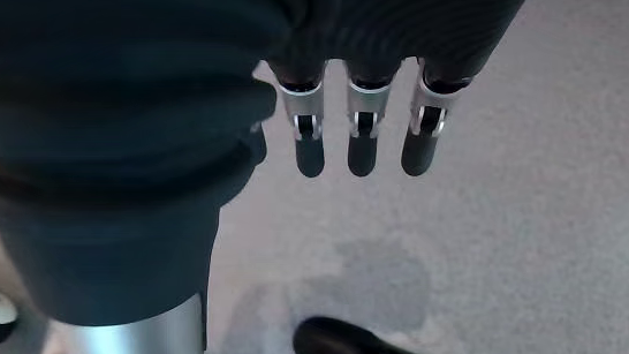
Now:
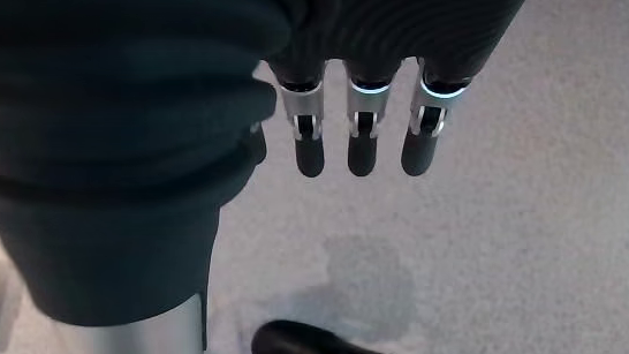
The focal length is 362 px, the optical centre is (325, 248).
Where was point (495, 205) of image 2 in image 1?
[544, 215]
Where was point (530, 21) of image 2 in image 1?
[586, 30]
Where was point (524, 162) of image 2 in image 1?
[576, 172]
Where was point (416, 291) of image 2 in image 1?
[458, 296]
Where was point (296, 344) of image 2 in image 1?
[336, 341]
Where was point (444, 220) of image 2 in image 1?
[489, 227]
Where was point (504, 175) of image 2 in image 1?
[553, 185]
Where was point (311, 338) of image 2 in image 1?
[351, 336]
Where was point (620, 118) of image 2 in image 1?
out of view
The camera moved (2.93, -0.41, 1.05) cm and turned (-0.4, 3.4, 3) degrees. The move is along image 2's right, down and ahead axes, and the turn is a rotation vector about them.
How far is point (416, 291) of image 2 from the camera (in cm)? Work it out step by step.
Match in image 1: (458, 296)
Lens distortion: small
Corrected for the turn = (458, 296) rotated by (0.4, -3.4, -3) degrees = (436, 286)
Parallax in x = 436 − 416 = 20 px
Pixels from centre = 436 − 325 = 111 px
Depth = (focal length × move right − pixels from centre × move ahead) / parallax = (362 × 2.93 − 111 × 1.05) / 20 = (1060.66 − 116.55) / 20 = 944.11 / 20 = 47.2 cm
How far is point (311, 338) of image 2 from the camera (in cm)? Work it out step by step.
Match in image 1: (351, 336)
Lens distortion: small
Corrected for the turn = (351, 336) rotated by (0.4, -3.4, -3) degrees = (334, 332)
Parallax in x = 334 − 311 = 23 px
Pixels from centre = 334 − 325 = 9 px
Depth = (focal length × move right − pixels from centre × move ahead) / parallax = (362 × 2.93 − 9 × 1.05) / 23 = (1060.66 − 9.45) / 23 = 1051.21 / 23 = 45.7 cm
